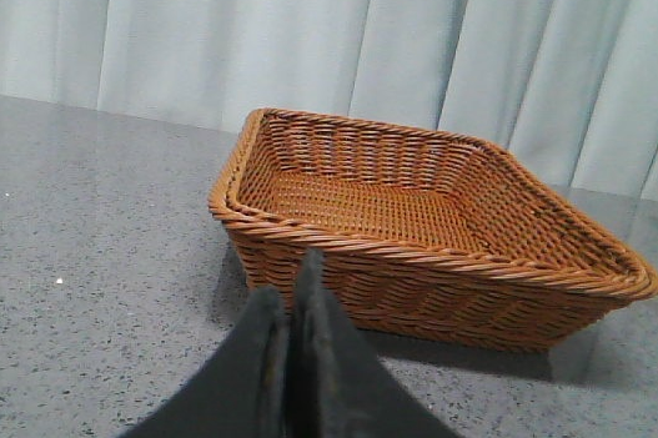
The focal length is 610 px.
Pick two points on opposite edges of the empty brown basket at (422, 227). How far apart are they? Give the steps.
True span ≈ 24.0 cm
Edges: (208, 197), (655, 272)
Span in the image = √((655 - 208)² + (272 - 197)²) = 453 px
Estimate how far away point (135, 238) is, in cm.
41.9
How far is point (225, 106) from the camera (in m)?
0.785
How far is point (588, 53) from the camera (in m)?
0.767
